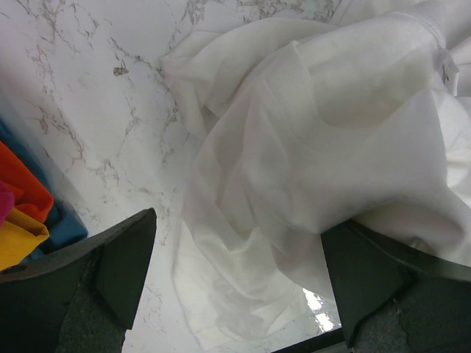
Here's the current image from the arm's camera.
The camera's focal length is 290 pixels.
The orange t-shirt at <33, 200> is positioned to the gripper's left.
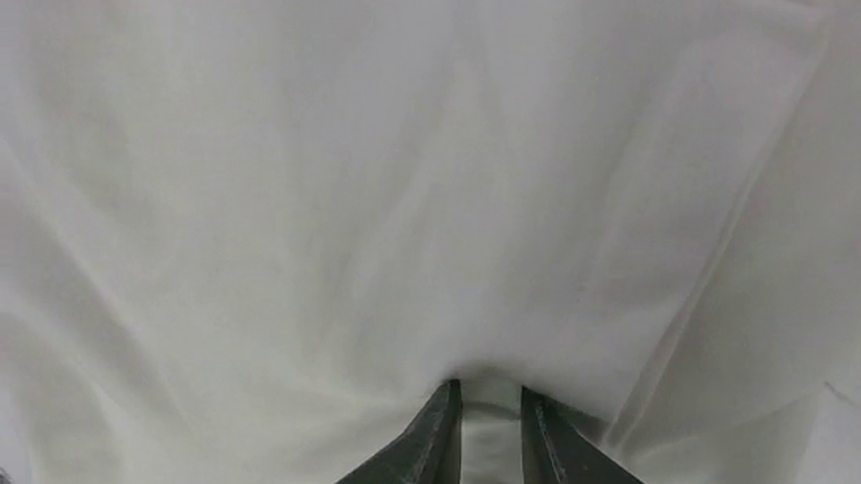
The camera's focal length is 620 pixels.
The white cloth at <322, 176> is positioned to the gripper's left.
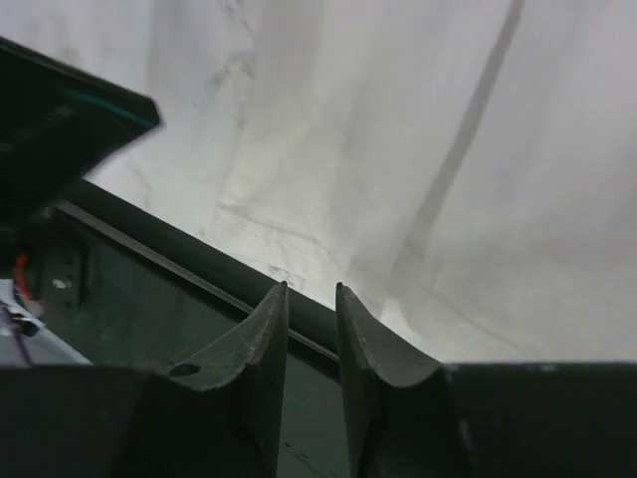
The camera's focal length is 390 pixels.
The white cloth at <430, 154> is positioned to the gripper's right.
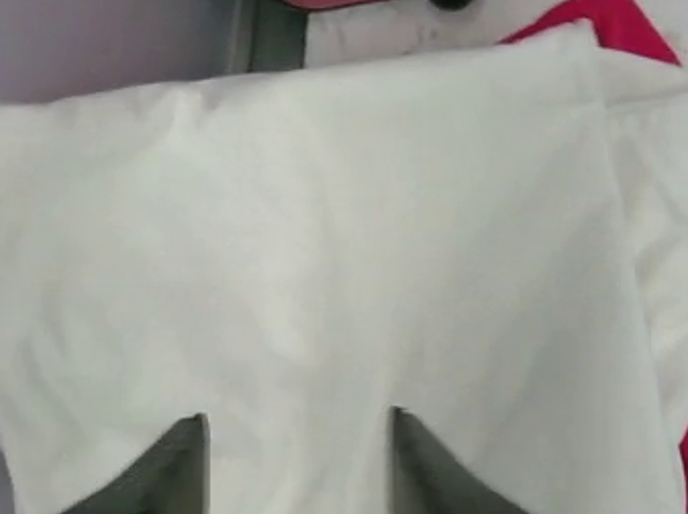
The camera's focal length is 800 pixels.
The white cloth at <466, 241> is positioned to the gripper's right.
